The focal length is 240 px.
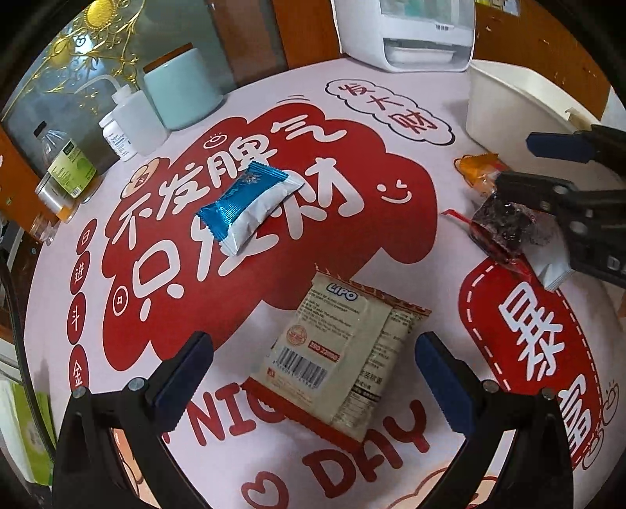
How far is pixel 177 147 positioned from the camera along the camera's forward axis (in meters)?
0.27

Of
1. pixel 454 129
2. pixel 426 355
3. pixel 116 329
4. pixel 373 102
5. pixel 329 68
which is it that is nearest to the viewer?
pixel 426 355

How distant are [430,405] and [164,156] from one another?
0.39m

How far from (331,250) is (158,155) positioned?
312mm

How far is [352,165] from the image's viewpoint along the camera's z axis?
190mm

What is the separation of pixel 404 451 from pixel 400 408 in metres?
0.03

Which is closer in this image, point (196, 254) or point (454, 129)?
point (196, 254)

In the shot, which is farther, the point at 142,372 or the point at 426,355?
the point at 142,372

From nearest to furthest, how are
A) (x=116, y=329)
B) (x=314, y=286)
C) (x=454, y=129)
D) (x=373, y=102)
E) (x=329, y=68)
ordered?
(x=314, y=286), (x=116, y=329), (x=454, y=129), (x=373, y=102), (x=329, y=68)

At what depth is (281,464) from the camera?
0.10 m

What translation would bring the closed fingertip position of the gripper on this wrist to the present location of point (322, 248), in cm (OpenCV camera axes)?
(0.7, -4.5, 2.6)

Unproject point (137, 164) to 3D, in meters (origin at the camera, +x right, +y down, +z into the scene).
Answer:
(-0.281, -0.162, 0.288)

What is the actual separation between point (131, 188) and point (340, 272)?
12.10 inches

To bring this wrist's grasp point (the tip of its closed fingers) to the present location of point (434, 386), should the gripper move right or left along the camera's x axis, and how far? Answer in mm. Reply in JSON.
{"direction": "right", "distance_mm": 52}

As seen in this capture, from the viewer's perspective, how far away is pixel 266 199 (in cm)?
16.5

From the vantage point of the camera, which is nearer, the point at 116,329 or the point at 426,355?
the point at 426,355

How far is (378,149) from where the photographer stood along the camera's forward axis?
0.643ft

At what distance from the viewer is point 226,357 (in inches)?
5.19

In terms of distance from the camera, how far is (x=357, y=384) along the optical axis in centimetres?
10.2

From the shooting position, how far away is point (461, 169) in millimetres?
162

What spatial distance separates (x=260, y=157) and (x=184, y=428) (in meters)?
0.24

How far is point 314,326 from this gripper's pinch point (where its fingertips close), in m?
0.01

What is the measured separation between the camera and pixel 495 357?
0.340ft

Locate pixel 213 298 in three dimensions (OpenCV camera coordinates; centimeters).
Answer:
(-6.6, 2.2, 15.2)

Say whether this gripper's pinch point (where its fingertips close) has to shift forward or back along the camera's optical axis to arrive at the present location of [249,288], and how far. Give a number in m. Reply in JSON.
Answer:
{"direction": "forward", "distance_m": 0.020}

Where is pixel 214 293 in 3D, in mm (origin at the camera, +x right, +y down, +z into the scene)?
(-66, 19, 153)

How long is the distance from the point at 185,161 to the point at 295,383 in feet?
0.89
